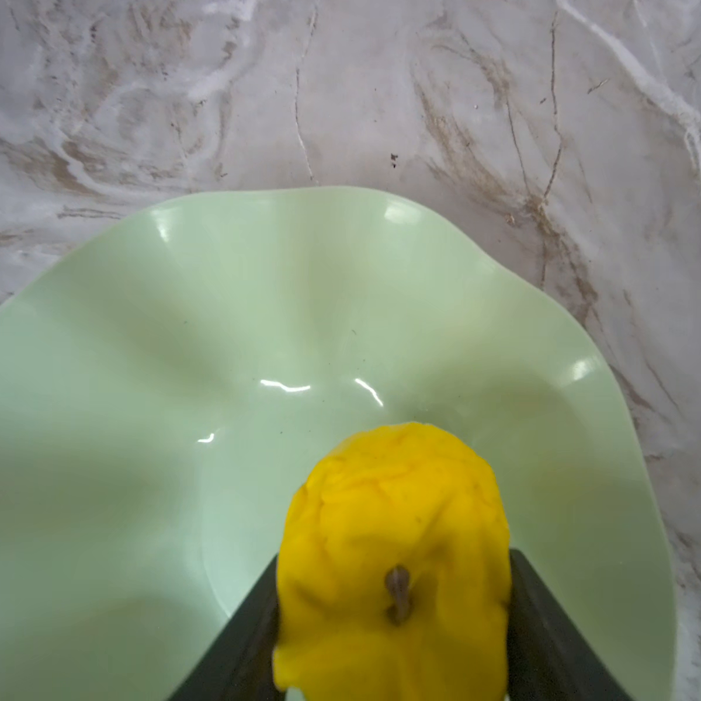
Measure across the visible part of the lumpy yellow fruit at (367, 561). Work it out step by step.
Physical span ≈ 4.7 cm
Edge pixels: (278, 561), (509, 561)
Span in pixels = 509 − 278 = 231 px
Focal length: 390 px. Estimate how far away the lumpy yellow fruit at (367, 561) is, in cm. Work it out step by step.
Depth = focal length × physical span / span in pixels = 390 × 4.7 / 231 = 7.9 cm
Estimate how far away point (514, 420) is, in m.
0.136
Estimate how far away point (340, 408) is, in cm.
16.8
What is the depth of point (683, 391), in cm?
18.5
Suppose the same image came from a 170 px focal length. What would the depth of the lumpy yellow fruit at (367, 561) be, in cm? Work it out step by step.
Depth = focal length × physical span / span in pixels = 170 × 4.7 / 231 = 3.5 cm
